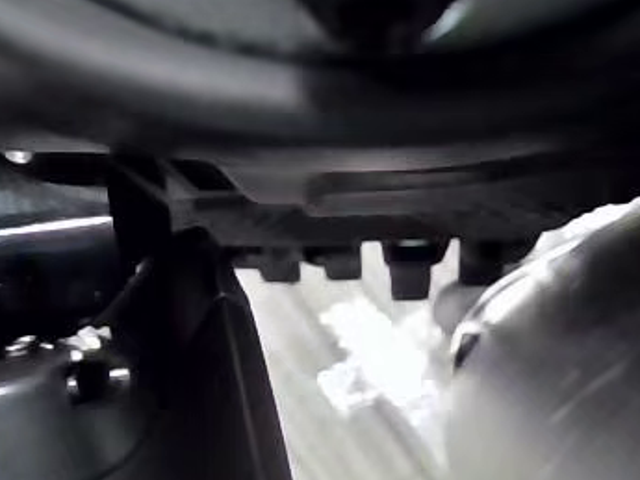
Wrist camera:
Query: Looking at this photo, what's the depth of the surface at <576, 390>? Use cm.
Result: around 17.3 cm
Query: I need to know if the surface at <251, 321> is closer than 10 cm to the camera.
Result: yes
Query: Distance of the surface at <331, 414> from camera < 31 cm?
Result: no
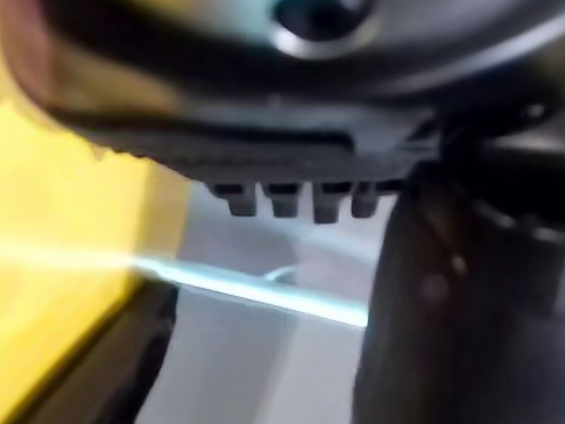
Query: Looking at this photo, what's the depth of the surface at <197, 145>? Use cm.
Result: around 6.3 cm
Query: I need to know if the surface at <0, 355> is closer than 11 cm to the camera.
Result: no
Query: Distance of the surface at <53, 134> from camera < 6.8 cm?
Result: no
